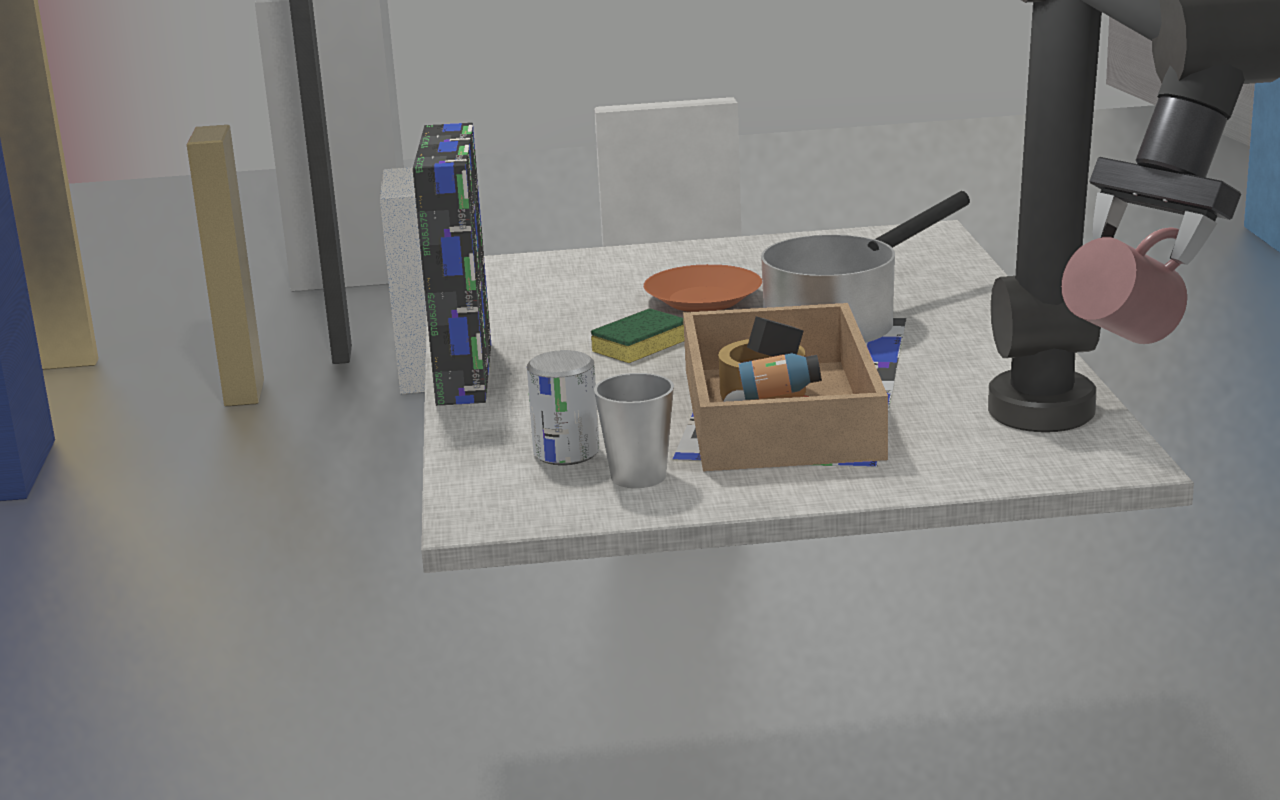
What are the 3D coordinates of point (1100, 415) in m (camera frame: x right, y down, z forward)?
(0.518, 0.017, 2.100)

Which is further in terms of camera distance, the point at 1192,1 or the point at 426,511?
the point at 426,511

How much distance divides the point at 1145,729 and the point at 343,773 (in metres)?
1.290

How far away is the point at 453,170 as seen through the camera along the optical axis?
2.114 meters

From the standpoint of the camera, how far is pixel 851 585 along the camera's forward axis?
11.471 feet

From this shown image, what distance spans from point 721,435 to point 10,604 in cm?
208.8

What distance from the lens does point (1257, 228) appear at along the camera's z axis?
529.0 cm

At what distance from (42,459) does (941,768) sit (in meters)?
2.262

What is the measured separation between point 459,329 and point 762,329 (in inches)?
14.05

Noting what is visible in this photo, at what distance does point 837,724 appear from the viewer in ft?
10.029

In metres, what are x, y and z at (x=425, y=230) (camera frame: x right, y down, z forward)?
(-0.246, -0.194, 2.140)

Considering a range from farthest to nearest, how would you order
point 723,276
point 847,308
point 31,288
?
point 31,288
point 723,276
point 847,308

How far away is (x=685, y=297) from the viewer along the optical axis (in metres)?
2.529

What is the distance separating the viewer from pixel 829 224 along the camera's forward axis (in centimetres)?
560.9

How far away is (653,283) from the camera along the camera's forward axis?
100.09 inches

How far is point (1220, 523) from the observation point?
12.004ft

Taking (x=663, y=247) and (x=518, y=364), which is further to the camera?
(x=663, y=247)
